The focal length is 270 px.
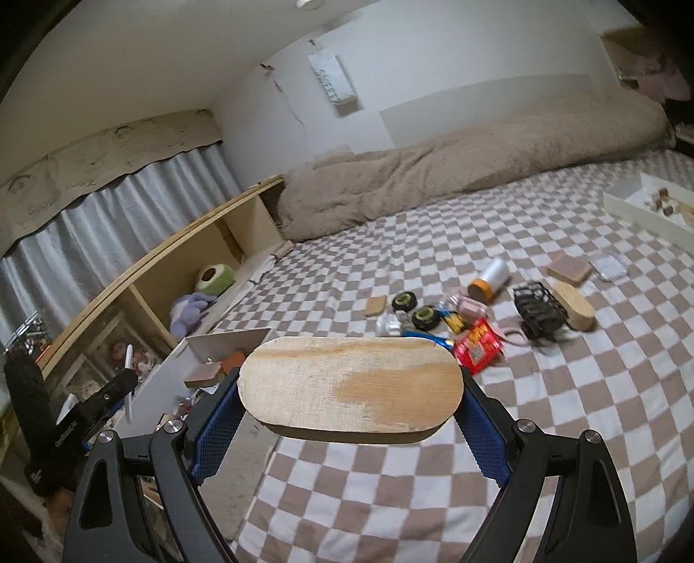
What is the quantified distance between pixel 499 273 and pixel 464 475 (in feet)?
1.050

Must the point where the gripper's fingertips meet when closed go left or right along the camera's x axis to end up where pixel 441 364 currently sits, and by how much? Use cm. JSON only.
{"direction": "right", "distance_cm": 3.4}

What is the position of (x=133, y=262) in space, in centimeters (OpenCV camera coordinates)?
(-82.4, -13.8, 77.6)

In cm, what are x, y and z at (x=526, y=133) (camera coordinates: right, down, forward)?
(62.6, -58.4, 65.7)

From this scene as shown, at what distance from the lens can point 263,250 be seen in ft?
3.968

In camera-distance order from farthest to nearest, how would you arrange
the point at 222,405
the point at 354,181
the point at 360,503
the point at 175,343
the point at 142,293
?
1. the point at 354,181
2. the point at 142,293
3. the point at 175,343
4. the point at 360,503
5. the point at 222,405

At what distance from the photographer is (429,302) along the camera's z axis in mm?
477

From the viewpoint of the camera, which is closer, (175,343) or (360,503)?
(360,503)

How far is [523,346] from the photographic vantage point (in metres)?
0.296

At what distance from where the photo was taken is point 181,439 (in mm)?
64

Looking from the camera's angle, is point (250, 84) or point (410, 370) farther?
point (250, 84)

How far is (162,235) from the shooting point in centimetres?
90.6

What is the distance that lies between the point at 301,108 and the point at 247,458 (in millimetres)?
1391

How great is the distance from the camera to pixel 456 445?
0.238m

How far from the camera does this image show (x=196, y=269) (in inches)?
38.99

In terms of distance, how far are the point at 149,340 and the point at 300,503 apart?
660 mm

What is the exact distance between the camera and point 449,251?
1.902 ft

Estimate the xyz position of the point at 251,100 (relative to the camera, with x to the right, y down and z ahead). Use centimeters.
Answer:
(-52.1, -105.8, 106.9)

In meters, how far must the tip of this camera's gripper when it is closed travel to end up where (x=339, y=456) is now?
0.223

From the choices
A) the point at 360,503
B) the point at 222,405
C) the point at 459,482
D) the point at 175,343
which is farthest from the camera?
the point at 175,343

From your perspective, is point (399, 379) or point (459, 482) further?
point (459, 482)

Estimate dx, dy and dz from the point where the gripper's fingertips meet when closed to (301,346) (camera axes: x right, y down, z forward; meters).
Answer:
(-0.020, -0.018, -0.025)

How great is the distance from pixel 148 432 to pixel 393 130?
1368 millimetres

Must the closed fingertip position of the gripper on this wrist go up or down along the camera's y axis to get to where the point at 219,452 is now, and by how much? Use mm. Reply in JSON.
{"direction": "down", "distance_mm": 17}

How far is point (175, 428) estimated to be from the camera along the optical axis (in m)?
0.066

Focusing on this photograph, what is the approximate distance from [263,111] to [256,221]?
0.638 metres

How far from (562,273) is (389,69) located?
1.131 m
